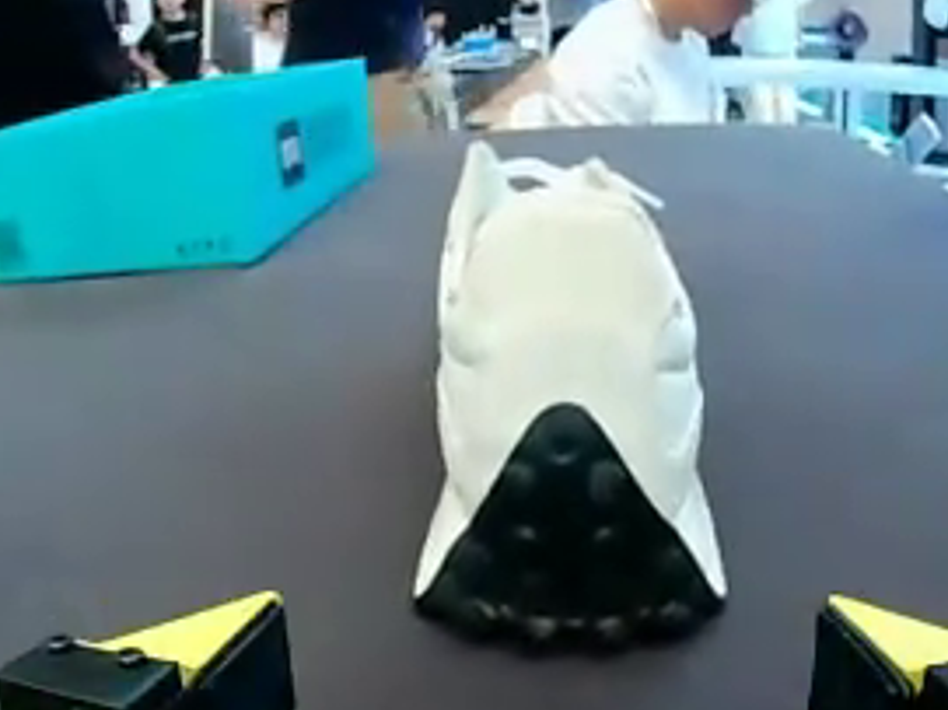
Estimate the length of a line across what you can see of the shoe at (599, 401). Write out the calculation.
Real size: about 6.8 cm
Edges: (438, 390), (699, 409)
Size in pixels = sqrt((699 - 438)^2 + (409 - 390)^2) = 262 px
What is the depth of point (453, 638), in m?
0.20
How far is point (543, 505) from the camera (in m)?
0.17
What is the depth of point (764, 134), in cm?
103.1
